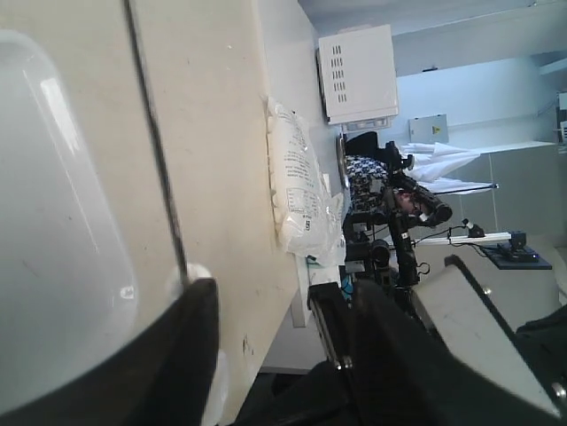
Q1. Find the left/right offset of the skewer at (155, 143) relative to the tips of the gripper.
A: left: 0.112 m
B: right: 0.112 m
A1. A

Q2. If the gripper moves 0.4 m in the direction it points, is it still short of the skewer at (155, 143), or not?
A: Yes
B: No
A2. B

